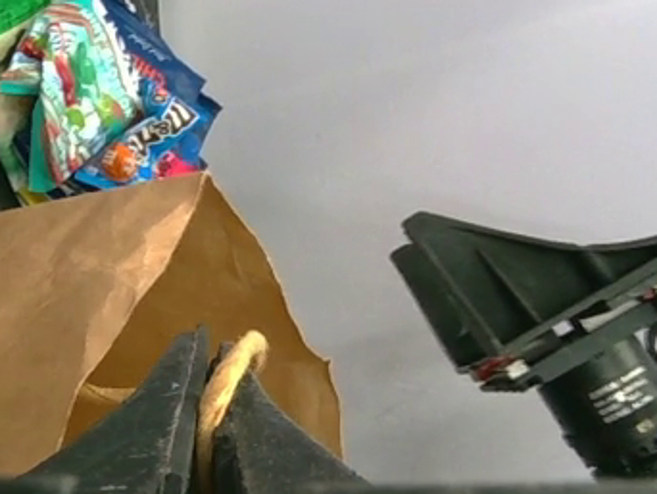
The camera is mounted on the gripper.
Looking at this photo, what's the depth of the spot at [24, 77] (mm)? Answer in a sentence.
The camera sees the spot at [24, 77] at a depth of 507 millimeters.
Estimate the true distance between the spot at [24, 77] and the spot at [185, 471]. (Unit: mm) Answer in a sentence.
The direct distance between the spot at [24, 77] and the spot at [185, 471] works out to 486 millimeters.
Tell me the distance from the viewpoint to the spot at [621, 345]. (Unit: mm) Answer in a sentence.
The distance from the camera to the spot at [621, 345] is 387 millimeters.
